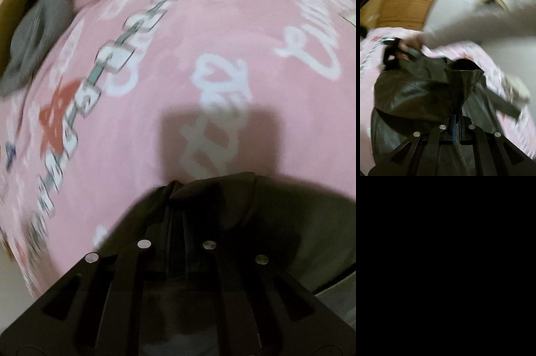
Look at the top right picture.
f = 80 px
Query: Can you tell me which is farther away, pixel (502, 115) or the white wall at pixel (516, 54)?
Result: The white wall at pixel (516, 54).
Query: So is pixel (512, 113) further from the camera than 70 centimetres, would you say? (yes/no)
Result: No.
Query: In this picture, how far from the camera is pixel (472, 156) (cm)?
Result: 22.1 centimetres.
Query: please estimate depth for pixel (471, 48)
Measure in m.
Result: 1.068 metres.
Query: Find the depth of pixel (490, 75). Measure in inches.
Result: 28.2 inches.
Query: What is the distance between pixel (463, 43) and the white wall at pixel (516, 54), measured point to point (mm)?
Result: 1321 millimetres.
